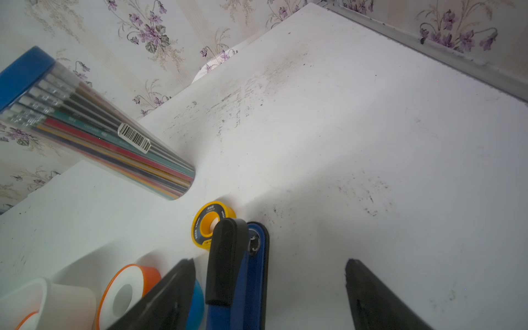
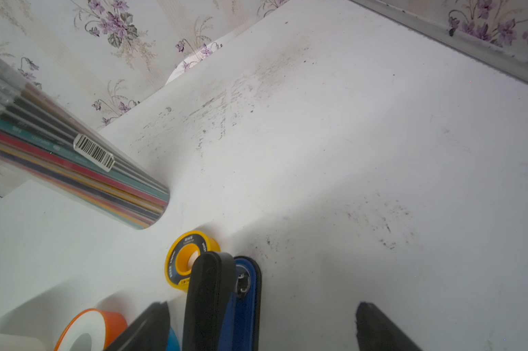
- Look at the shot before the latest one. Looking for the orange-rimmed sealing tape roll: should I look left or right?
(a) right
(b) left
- b
